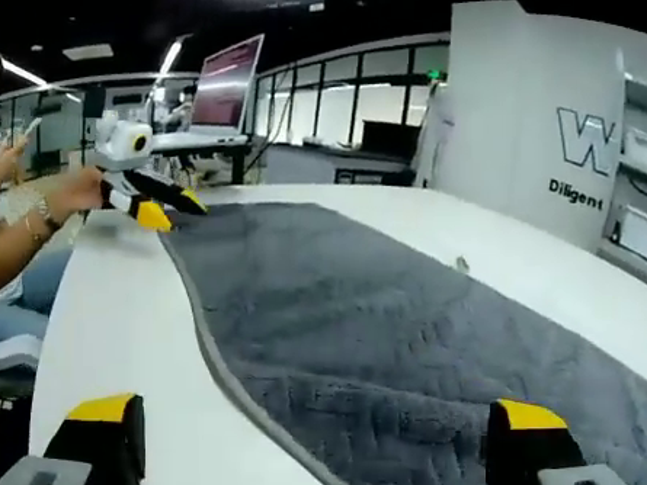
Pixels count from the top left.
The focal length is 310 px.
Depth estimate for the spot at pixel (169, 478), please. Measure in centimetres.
Approximately 10.3 cm.
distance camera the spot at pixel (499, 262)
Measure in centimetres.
Approximately 48.1 cm.
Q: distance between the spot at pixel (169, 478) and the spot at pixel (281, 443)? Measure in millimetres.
Approximately 65 mm.
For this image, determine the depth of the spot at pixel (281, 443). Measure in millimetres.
Approximately 140 mm.
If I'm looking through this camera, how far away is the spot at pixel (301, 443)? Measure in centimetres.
Approximately 14.0 cm.
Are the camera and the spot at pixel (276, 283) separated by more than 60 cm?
Nope.
